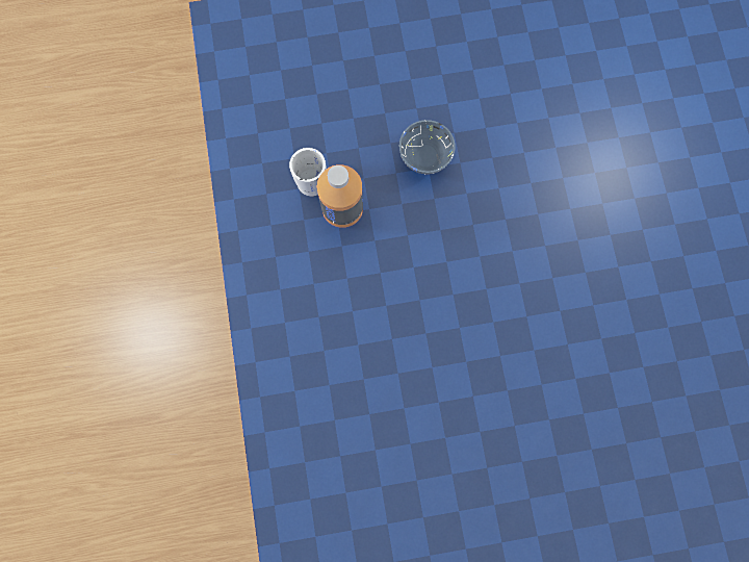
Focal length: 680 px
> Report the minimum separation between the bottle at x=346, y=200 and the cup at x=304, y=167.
6 millimeters
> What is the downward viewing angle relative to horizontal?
78°
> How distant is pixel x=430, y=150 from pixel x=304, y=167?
210 millimeters
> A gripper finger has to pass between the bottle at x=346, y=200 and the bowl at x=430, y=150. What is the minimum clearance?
84 millimeters
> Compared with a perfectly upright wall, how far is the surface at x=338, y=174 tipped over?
90°
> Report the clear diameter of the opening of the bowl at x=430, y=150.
85 millimeters
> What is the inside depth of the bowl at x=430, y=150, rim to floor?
40 millimeters
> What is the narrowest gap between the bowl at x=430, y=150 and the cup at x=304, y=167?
121 millimeters
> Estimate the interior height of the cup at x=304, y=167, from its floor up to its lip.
73 millimeters
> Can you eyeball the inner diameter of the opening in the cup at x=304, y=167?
48 millimeters
